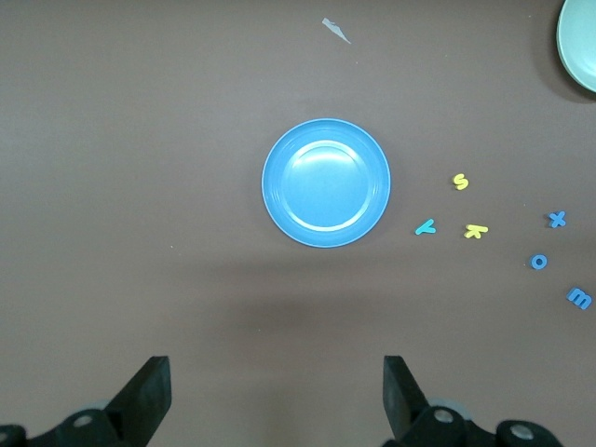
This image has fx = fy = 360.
Along the camera's viewing axis, the spot at (x=268, y=207) is 22.1 inches out.
The camera sees the spot at (x=149, y=261) at a depth of 23.6 inches.
A straight line from the spot at (x=37, y=318) to the spot at (x=149, y=261) would be 8.8 inches long.
